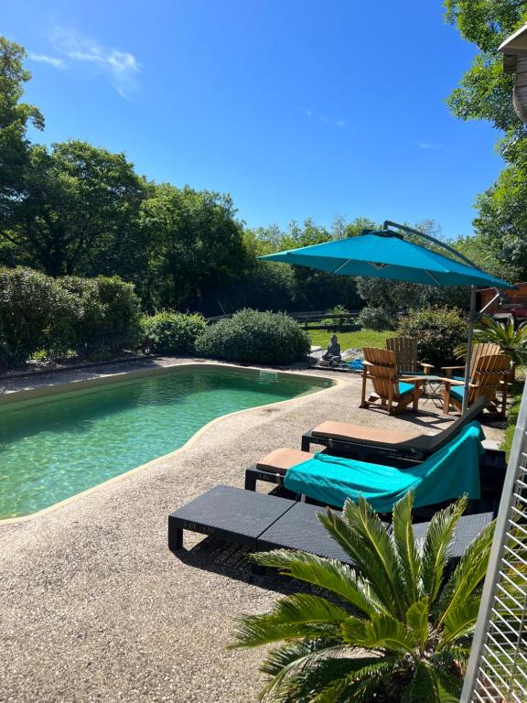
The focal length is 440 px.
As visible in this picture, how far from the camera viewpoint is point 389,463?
5.42m

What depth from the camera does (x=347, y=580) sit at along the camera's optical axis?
2.50m

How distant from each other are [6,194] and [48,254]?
407 centimetres

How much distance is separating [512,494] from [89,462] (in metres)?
6.67

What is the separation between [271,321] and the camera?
15539mm

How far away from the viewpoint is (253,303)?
31109 mm

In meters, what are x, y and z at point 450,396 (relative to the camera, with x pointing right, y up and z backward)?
(3.83, -0.93, -9.11)

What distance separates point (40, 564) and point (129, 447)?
4.06 meters

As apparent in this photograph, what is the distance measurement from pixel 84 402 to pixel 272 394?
4.79 m

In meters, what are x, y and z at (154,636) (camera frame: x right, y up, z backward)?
(-0.71, -1.85, -2.88)

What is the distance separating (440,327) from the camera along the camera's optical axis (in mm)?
13422

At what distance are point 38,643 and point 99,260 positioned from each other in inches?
1077

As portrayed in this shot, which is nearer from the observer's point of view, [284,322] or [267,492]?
[267,492]

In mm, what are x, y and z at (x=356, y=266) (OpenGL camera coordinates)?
(1599, 1458, -7664)

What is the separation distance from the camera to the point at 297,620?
2223 millimetres

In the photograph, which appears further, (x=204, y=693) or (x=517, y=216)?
(x=517, y=216)

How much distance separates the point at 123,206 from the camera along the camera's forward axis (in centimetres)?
2672

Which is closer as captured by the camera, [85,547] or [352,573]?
[352,573]

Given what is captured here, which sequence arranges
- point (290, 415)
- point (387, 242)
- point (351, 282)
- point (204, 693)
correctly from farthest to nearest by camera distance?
1. point (351, 282)
2. point (290, 415)
3. point (387, 242)
4. point (204, 693)

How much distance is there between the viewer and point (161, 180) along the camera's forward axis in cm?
3334

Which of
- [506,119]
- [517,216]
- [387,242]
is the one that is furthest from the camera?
[517,216]

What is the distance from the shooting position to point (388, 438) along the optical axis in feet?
18.5

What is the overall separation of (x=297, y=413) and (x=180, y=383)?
216 inches
